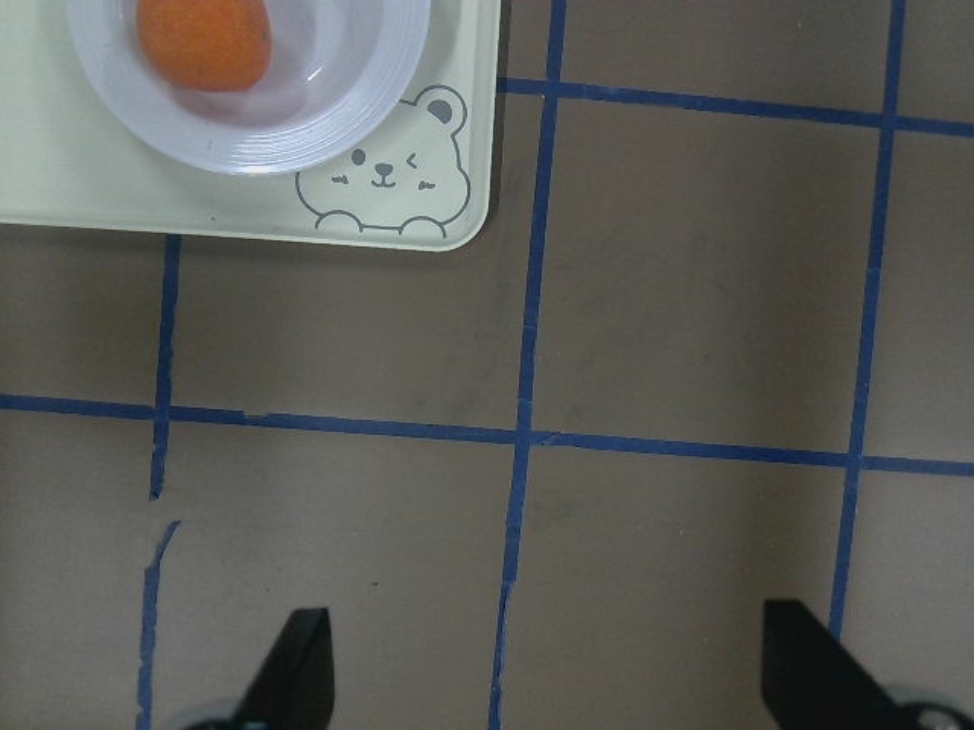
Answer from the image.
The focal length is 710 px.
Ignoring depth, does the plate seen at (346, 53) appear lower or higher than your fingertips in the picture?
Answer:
higher
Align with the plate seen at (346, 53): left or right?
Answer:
left
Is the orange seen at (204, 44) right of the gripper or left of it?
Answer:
left
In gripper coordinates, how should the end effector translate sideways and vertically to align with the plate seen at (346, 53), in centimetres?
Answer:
10.8 cm to the left / 22.8 cm up
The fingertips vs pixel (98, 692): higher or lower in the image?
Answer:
higher
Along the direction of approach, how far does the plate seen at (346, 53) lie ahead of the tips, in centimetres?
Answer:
33.5 cm
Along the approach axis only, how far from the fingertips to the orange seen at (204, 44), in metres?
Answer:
0.271 m
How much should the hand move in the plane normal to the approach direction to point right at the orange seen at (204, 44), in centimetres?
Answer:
17.7 cm to the left / 21.4 cm up
